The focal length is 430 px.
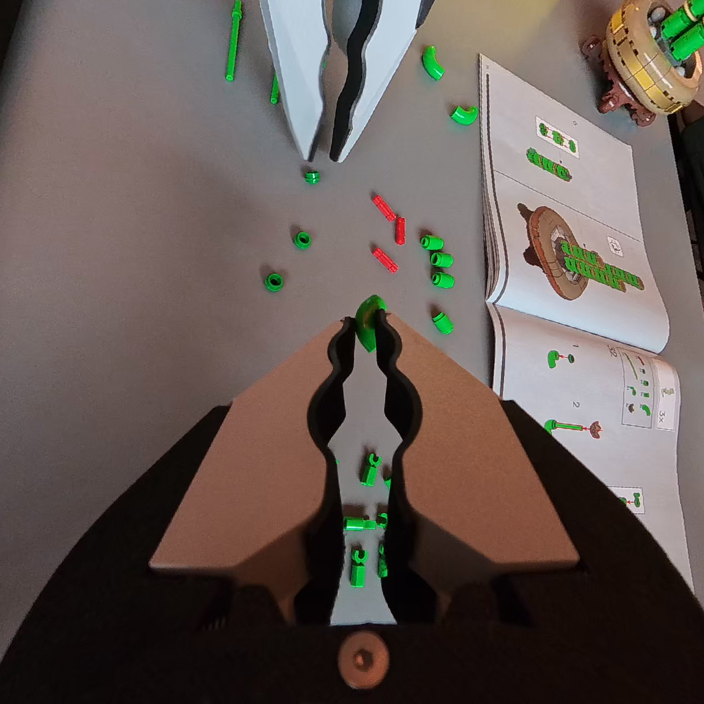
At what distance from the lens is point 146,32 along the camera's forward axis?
0.204 metres

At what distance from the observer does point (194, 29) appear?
215 mm

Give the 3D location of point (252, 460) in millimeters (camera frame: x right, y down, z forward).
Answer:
(-19, 21, 83)

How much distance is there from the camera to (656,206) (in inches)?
15.04

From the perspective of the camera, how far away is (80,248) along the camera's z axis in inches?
6.69

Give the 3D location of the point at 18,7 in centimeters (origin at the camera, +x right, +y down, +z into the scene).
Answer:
(-12.7, -13.2, 17.5)

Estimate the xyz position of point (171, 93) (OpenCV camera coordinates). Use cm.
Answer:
(-8.1, -11.6, 20.1)

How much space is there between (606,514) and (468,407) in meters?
0.033

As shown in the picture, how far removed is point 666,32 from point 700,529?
38.7 centimetres

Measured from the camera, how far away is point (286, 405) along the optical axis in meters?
0.096

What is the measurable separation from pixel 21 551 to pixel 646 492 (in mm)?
336

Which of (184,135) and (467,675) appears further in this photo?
(184,135)

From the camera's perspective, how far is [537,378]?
256 millimetres

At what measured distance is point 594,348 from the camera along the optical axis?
0.282 meters

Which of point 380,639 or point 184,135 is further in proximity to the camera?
point 184,135

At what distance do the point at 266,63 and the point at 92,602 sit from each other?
0.249 metres

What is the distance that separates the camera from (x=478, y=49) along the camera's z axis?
0.316m

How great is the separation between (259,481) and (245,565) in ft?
0.052

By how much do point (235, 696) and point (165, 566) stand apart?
0.94 inches

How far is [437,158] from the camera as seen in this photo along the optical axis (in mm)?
269

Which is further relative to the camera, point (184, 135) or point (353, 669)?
point (184, 135)
